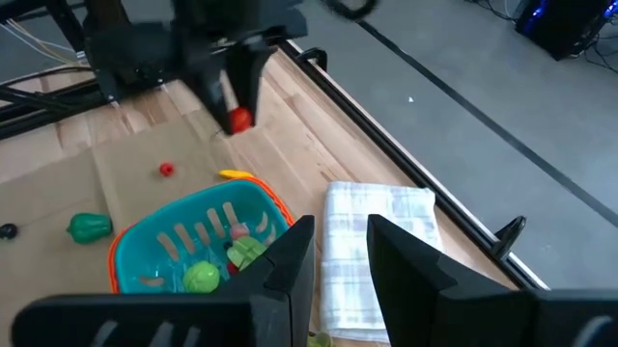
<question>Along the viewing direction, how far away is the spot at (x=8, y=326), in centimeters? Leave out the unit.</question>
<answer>43.7</answer>
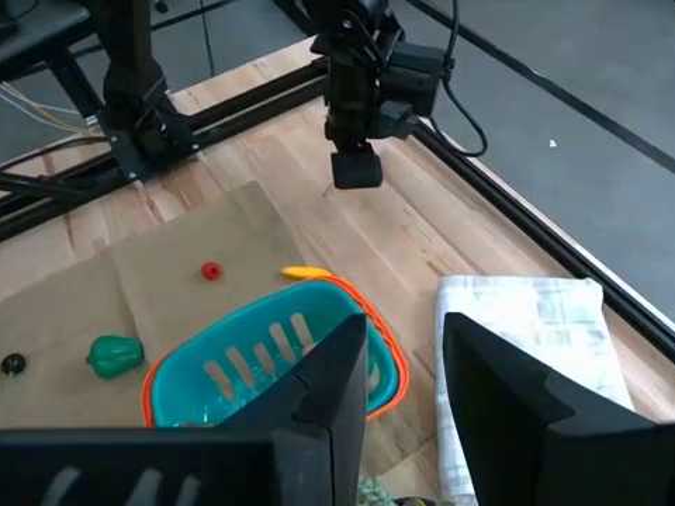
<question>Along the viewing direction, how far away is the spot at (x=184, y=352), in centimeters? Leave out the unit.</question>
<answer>46.7</answer>
